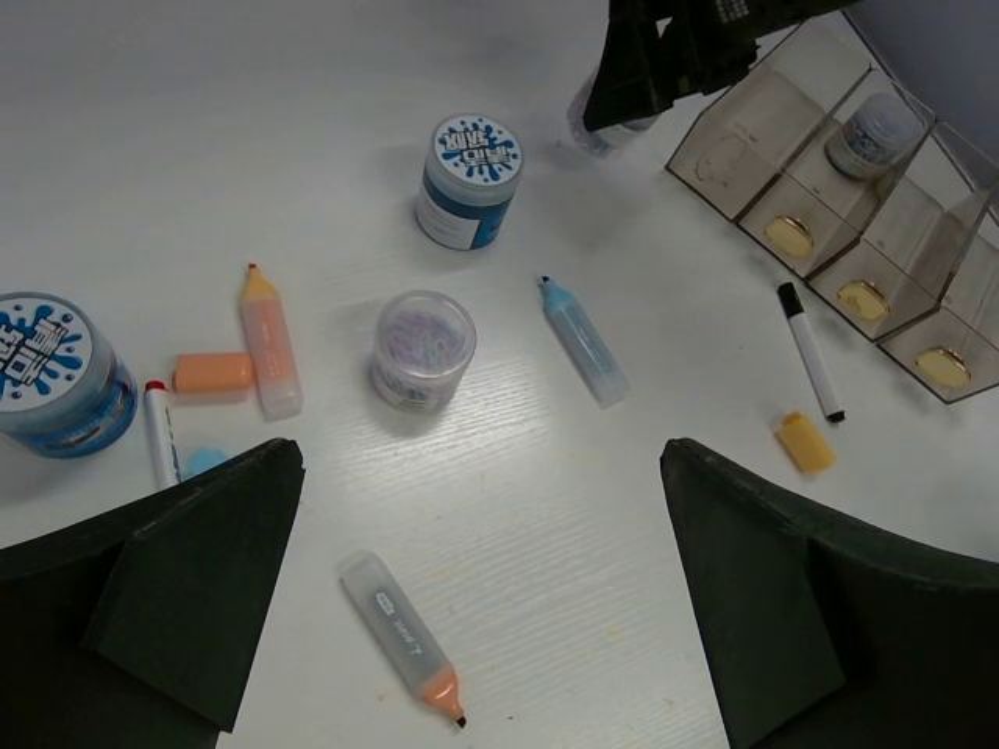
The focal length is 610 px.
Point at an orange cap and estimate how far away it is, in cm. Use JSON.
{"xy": [203, 373], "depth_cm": 34.4}
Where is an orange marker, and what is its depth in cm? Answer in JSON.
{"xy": [266, 328], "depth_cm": 36.8}
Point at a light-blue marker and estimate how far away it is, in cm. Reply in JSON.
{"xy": [578, 334], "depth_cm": 42.8}
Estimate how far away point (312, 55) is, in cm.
48.1
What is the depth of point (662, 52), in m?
0.381
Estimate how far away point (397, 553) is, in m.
0.349
